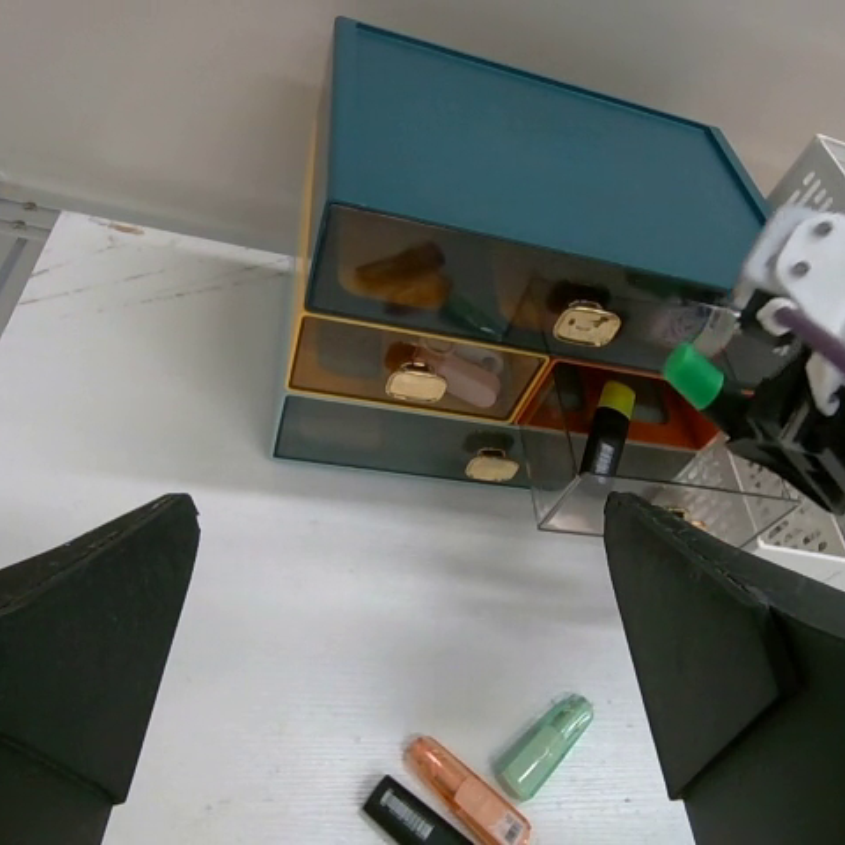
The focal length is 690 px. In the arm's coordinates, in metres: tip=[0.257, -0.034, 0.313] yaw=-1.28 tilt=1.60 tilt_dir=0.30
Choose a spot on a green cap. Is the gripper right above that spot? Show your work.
Green cap: at (689, 370)
Going straight down, the gripper lands at: (253, 816)
Gap right in the picture ≈ 0.188 m
Gap up in the picture ≈ 0.188 m
Picture right, in the arm's axes = (cos(yaw), sin(yaw)) = (cos(-1.28), sin(-1.28)) = (0.287, -0.958)
Picture up, in the arm's axes = (-sin(yaw), cos(yaw)) = (0.958, 0.287)
Move = gap right * picture right + gap up * picture up = 0.188 * (0.287, -0.958) + 0.188 * (0.958, 0.287) = (0.234, -0.126) m
Target = tip + move = (0.257, -0.034) + (0.234, -0.126) = (0.491, -0.160) m
Length of the move = sqrt(0.234^2 + (-0.126)^2) = 0.266 m
Lined up (within 0.02 m)? 0.266 >= 0.02, so no
